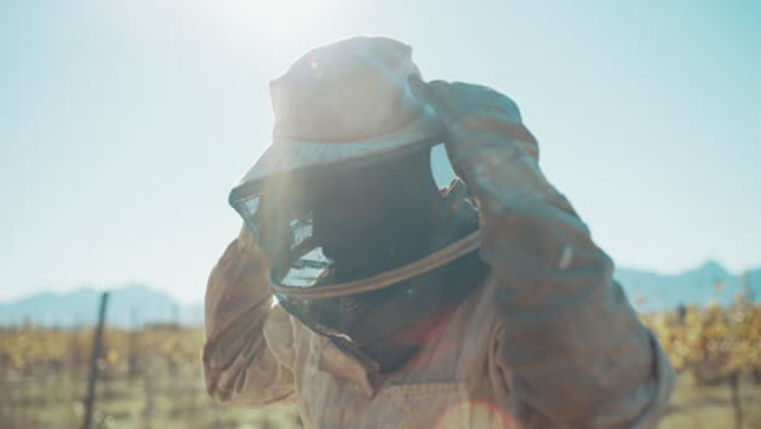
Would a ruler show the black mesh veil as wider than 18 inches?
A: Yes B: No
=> B: No
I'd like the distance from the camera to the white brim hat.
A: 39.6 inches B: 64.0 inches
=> A: 39.6 inches
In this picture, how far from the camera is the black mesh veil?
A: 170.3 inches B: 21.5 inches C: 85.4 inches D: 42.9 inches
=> D: 42.9 inches
